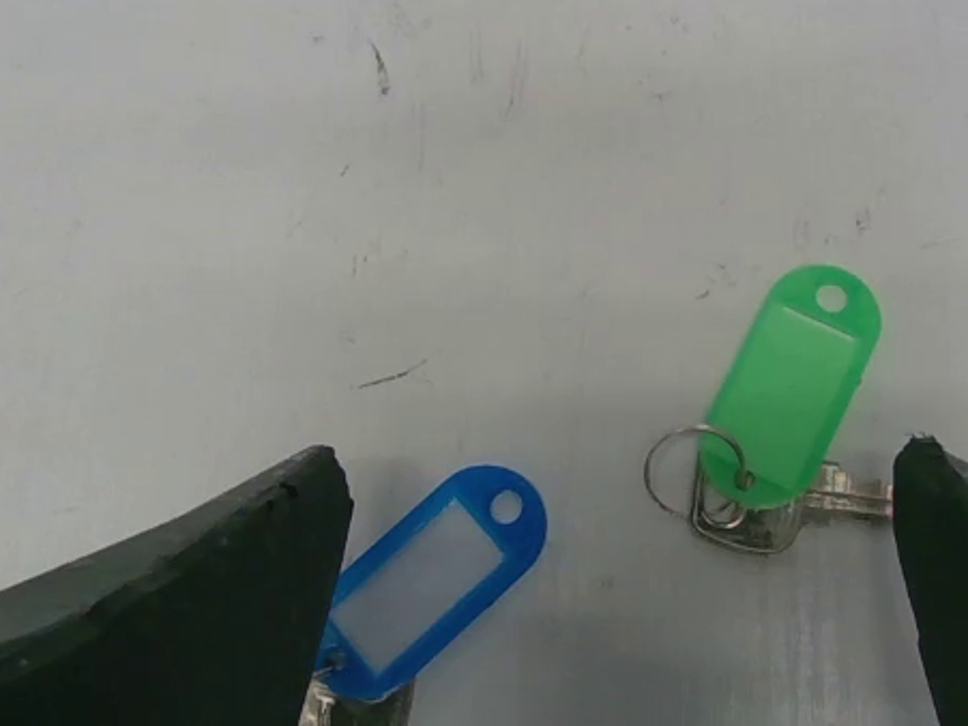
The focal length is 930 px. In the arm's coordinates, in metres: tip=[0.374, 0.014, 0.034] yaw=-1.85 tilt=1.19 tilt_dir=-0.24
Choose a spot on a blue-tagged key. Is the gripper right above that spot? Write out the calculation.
Blue-tagged key: pixel (462, 546)
Spot straight below the gripper: (628, 487)
Gap right in the picture: about -0.028 m
Gap up in the picture: about -0.011 m
Picture right, in the arm's axes = (cos(yaw), sin(yaw)) = (cos(-1.85), sin(-1.85)) = (-0.276, -0.961)
Picture up, in the arm's axes = (-sin(yaw), cos(yaw)) = (0.961, -0.276)
Move = gap right * picture right + gap up * picture up = -0.028 * (-0.276, -0.961) + (-0.011) * (0.961, -0.276) = (-0.003, 0.030) m
Goal = tip + move = (0.374, 0.014) + (-0.003, 0.030) = (0.371, 0.044) m
Length of the move = sqrt((-0.003)^2 + 0.030^2) = 0.030 m
Lined up (within 0.02 m)? 0.030 >= 0.02, so no
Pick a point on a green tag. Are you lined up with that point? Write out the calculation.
Green tag: pixel (803, 353)
Spot straight below the gripper: (628, 487)
Gap right in the picture: about 0.032 m
Gap up in the picture: about 0.023 m
Picture right, in the arm's axes = (cos(yaw), sin(yaw)) = (cos(-1.85), sin(-1.85)) = (-0.276, -0.961)
Picture up, in the arm's axes = (-sin(yaw), cos(yaw)) = (0.961, -0.276)
Move = gap right * picture right + gap up * picture up = 0.032 * (-0.276, -0.961) + 0.023 * (0.961, -0.276) = (0.013, -0.037) m
Goal = tip + move = (0.374, 0.014) + (0.013, -0.037) = (0.387, -0.023) m
Length of the move = sqrt(0.013^2 + (-0.037)^2) = 0.039 m
Lined up (within 0.02 m)? 0.039 >= 0.02, so no
